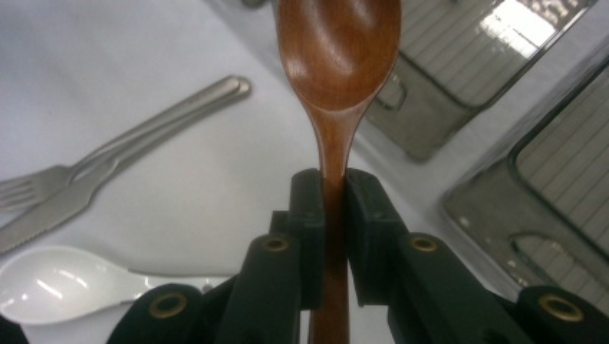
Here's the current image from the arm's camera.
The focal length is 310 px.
(1) Which is at a greater distance from the camera, the wooden spoon at pixel <338, 65> or pixel <520, 42>? Answer in a sentence.
Solution: That's pixel <520, 42>.
(2) Find the distance between pixel <313, 214> and the camera. [centimeters] Tell me briefly.
Solution: Looks like 7.5 centimeters.
(3) From the camera's viewpoint, is pixel <85, 155> closer in than pixel <506, 188>? Yes or no?
Solution: no
(4) How far is pixel <520, 178> from me, looking through this camera (centimeters)? Answer in a sentence.
Solution: It's about 12.8 centimeters away.
(5) So is pixel <180, 278> further from the camera than 9 centimeters, would you say? Yes or no?
Solution: yes
(6) In this image, is pixel <443, 260> over 4 centimeters away from the camera? Yes or no?
Solution: yes
